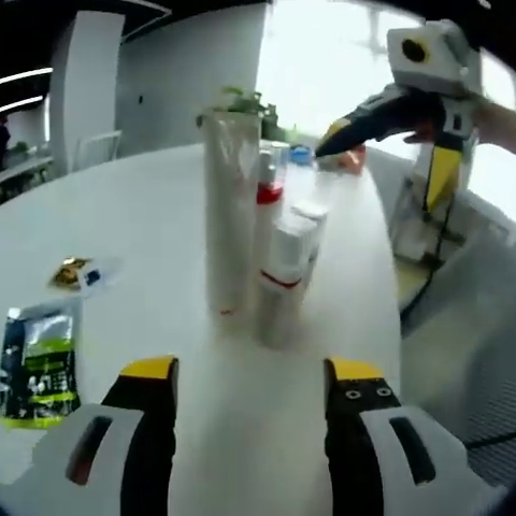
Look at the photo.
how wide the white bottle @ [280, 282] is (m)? 0.032 m, roughly.
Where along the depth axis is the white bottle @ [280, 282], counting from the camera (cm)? Roughly 16.3 cm.
